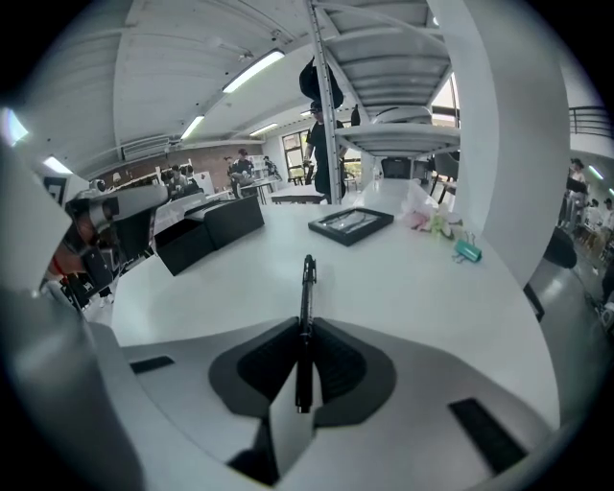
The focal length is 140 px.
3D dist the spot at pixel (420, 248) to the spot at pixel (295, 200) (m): 1.412
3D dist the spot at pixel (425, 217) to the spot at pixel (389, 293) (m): 0.202
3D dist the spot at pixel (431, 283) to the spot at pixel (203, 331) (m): 0.268
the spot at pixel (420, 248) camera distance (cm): 19.9
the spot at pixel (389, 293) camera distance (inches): 5.6
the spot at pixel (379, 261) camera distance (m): 0.191
